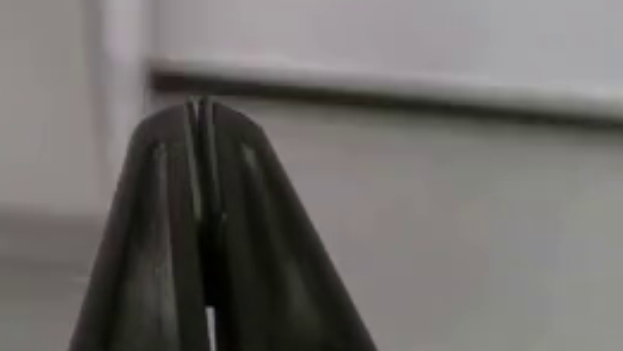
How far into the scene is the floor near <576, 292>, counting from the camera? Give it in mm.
1046 millimetres
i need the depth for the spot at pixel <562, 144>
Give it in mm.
1123 millimetres
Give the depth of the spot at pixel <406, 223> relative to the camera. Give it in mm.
1037 millimetres
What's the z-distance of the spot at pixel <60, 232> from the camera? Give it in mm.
926 millimetres
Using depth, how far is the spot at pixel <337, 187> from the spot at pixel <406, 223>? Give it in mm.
97 millimetres
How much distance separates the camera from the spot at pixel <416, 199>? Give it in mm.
1052 millimetres
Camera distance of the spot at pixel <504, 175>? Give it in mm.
1091 millimetres
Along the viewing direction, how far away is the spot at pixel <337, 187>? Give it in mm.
1037 millimetres
